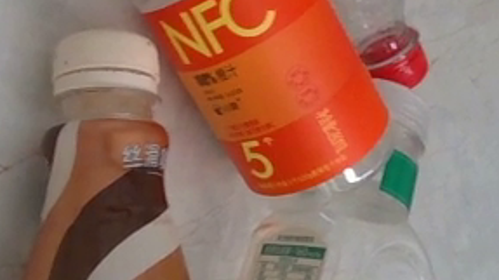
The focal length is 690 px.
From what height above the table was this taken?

19.2 centimetres

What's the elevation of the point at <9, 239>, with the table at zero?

0.0 centimetres

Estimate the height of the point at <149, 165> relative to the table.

3.9 centimetres

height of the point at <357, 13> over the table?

4.2 centimetres

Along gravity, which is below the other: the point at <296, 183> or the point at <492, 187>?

the point at <492, 187>

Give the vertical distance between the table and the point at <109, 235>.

4.1 centimetres

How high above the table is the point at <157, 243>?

4.6 centimetres

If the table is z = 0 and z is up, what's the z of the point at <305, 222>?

3.3 centimetres

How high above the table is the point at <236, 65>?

4.5 centimetres

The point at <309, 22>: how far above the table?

6.0 centimetres

